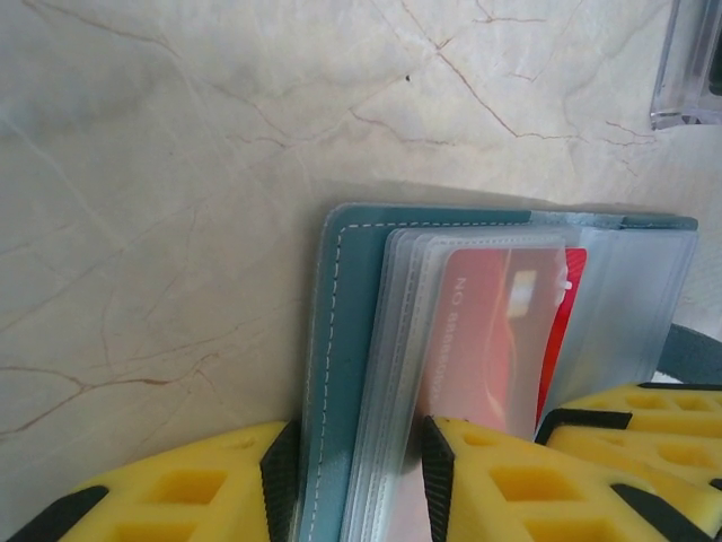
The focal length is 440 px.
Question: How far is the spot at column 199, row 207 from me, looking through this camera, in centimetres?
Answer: 7

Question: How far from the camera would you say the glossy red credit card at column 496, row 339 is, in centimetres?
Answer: 10

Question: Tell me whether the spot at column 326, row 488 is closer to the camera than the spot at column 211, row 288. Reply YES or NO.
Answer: NO.

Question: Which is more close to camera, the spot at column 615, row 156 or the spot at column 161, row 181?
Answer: spot at column 161, row 181

